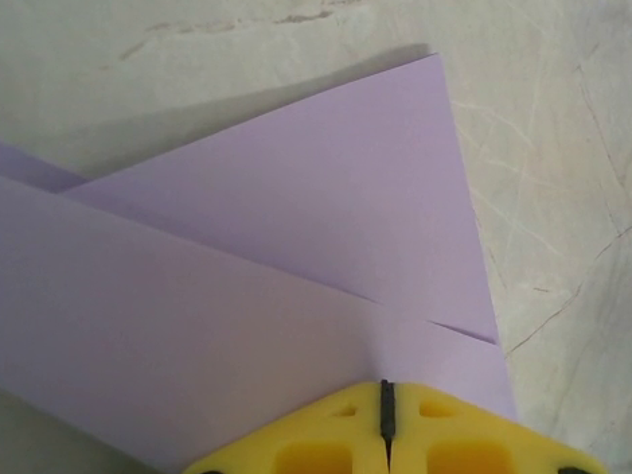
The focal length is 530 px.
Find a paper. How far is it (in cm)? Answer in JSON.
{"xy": [163, 342], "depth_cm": 6.8}
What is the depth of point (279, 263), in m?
0.079
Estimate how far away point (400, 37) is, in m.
0.091
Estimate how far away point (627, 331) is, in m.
0.167
